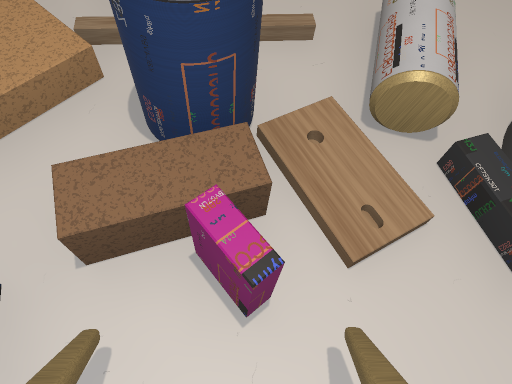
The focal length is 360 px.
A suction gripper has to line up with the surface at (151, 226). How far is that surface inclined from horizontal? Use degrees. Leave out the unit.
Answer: 90
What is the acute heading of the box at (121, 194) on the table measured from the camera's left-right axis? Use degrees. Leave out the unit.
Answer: 19
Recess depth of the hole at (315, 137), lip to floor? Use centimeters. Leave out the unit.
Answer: 1.0
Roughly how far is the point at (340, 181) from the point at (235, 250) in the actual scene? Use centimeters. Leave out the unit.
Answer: 10.1
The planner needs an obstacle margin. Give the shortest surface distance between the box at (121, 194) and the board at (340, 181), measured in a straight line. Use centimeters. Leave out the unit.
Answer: 1.7
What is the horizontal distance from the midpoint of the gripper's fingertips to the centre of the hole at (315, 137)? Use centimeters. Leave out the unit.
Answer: 13.5
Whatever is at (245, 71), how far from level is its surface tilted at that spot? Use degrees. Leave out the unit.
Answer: 90
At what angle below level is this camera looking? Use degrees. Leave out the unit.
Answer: 60
